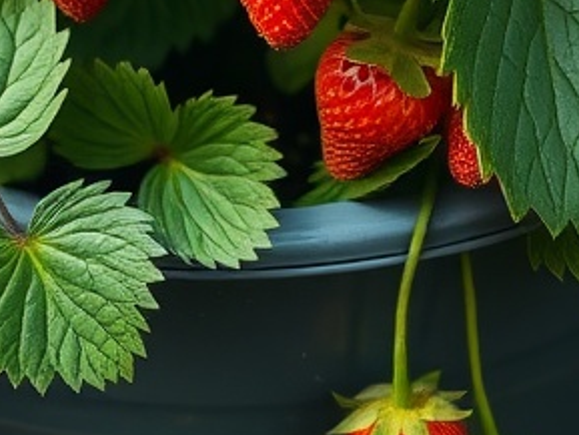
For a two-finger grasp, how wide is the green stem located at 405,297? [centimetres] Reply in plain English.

About 0.3 cm, judging by the image.

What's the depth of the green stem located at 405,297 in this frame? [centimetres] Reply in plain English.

Looks like 73.8 cm.

